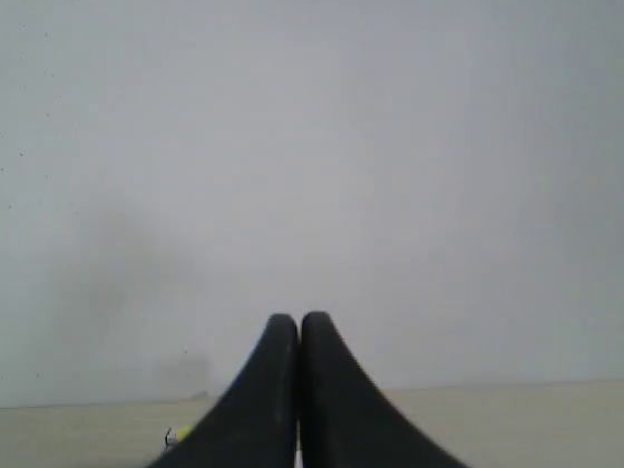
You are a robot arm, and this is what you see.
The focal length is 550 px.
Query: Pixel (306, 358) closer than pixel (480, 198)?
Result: yes
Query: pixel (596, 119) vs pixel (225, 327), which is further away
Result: pixel (225, 327)
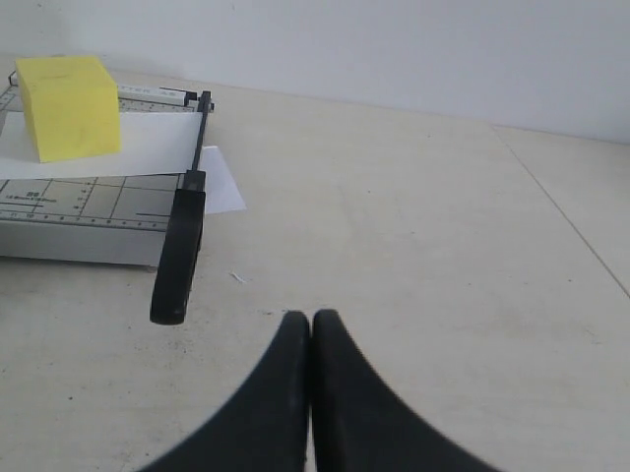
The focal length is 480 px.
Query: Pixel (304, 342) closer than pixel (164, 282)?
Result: yes
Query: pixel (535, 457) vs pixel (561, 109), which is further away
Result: pixel (561, 109)
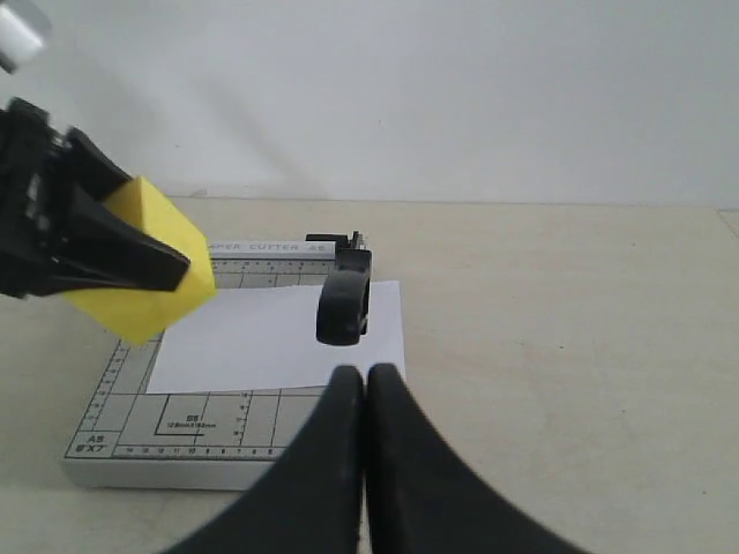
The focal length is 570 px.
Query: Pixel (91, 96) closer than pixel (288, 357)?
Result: no
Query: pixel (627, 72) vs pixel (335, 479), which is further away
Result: pixel (627, 72)
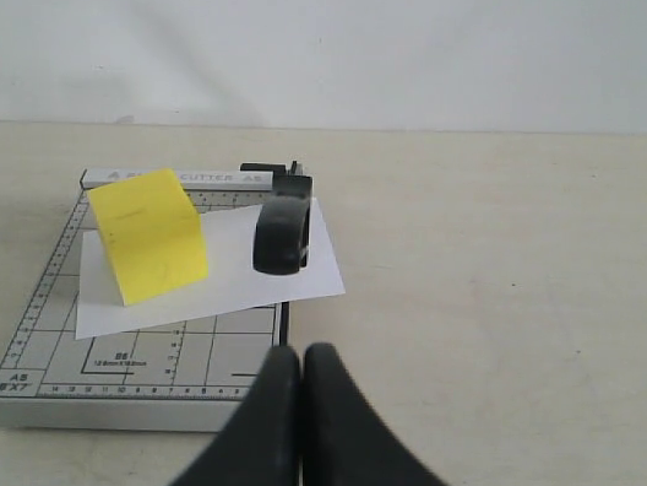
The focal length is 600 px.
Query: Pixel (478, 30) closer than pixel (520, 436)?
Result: no
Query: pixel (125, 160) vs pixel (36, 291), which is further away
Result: pixel (125, 160)
